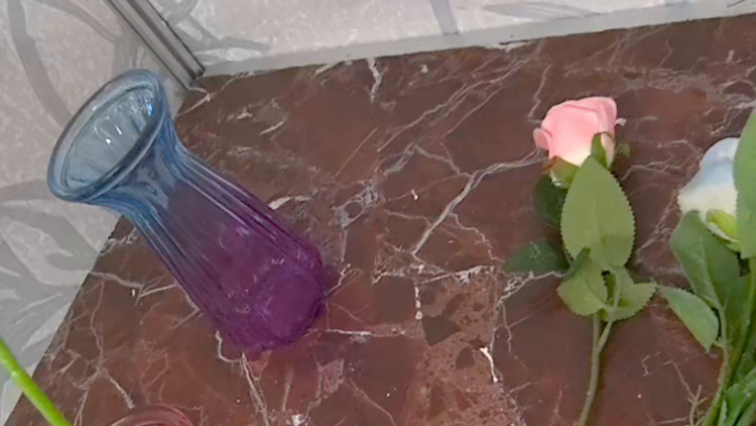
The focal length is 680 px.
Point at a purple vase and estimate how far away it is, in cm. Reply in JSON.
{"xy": [245, 265], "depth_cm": 51.3}
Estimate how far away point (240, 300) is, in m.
0.53
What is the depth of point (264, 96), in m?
0.78
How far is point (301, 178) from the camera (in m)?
0.68
